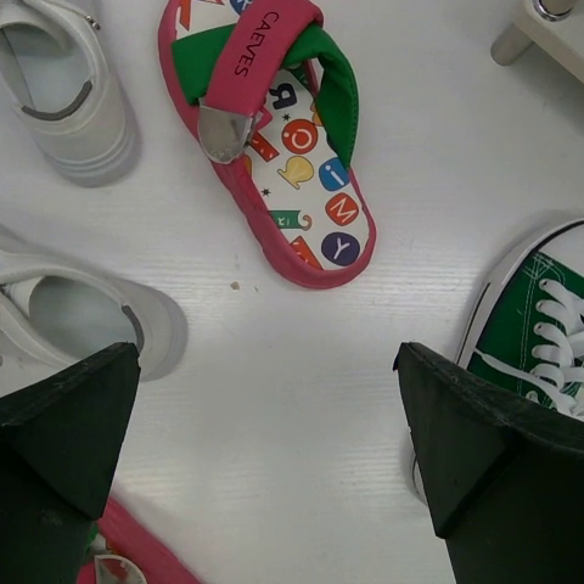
The green sneaker at (550, 316) is at a depth of 13 inches.
The camera is separated from the red-pink flip-flop at (282, 146) by 13 inches.
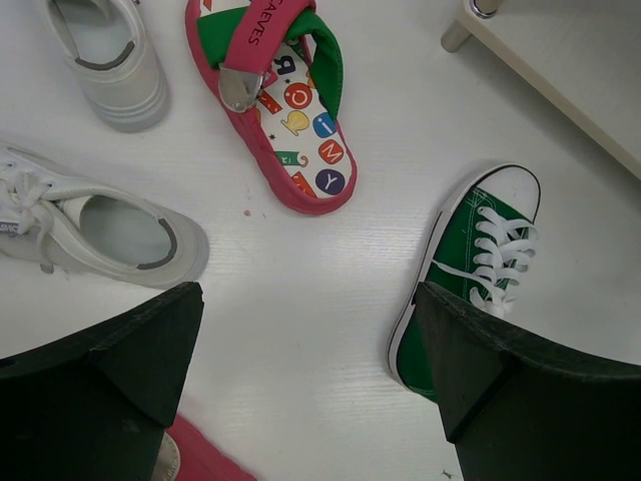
The insole at (317, 165) is at a depth of 14 inches.
The camera is separated from the flip-flop at (300, 150) by 14 inches.
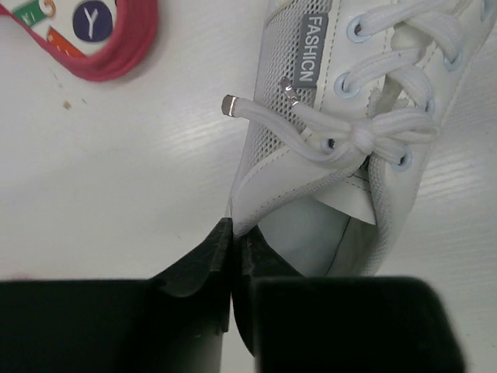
The white sneaker at (342, 140) is at a depth of 4 inches.
